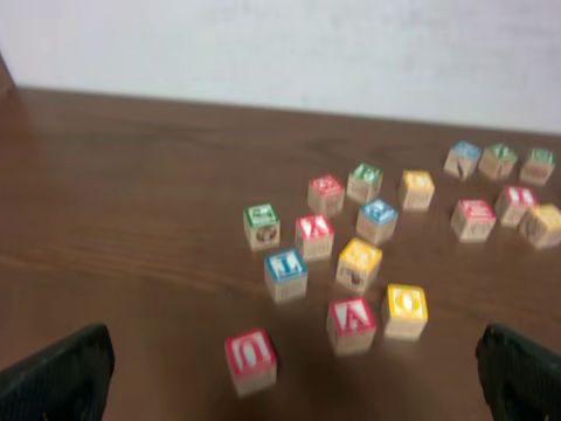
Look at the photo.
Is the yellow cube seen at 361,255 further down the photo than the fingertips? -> No.
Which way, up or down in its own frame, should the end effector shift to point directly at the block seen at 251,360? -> Down.
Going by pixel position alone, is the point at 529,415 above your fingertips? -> No.
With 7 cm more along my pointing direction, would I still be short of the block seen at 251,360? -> Yes.
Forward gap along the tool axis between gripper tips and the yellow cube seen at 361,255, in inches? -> 8.6 in.
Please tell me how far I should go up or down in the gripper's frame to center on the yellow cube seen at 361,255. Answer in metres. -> Down: 0.114 m.
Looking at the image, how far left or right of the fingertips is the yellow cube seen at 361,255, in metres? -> Right: 0.062 m.
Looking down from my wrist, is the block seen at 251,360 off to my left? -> Yes.
